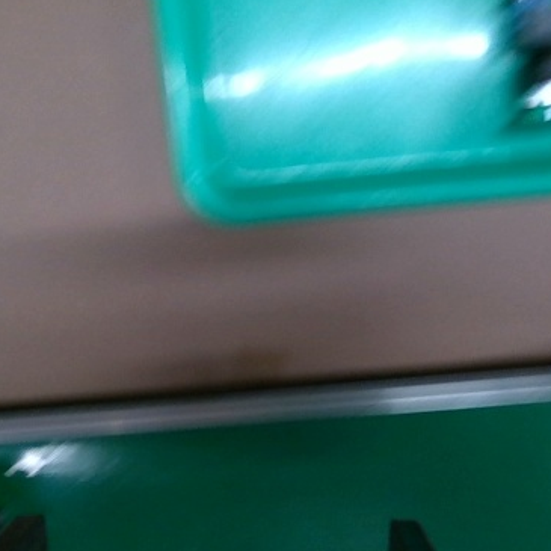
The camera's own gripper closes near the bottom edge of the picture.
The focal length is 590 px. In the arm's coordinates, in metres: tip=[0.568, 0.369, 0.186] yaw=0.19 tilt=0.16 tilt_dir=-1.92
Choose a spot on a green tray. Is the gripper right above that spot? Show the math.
Green tray: at (337, 85)
Where the gripper would land: (266, 342)
Gap right in the picture ≈ 0.040 m
Gap up in the picture ≈ 0.142 m
Picture right, in the arm's axes = (cos(yaw), sin(yaw)) = (cos(0.19), sin(0.19)) = (0.982, 0.189)
Picture up, in the arm's axes = (-sin(yaw), cos(yaw)) = (-0.189, 0.982)
Move = gap right * picture right + gap up * picture up = 0.040 * (0.982, 0.189) + 0.142 * (-0.189, 0.982) = (0.012, 0.147) m
Target = tip + move = (0.568, 0.369) + (0.012, 0.147) = (0.580, 0.516) m
Length of the move = sqrt(0.012^2 + 0.147^2) = 0.147 m
Lined up (within 0.02 m)? 0.147 >= 0.02, so no
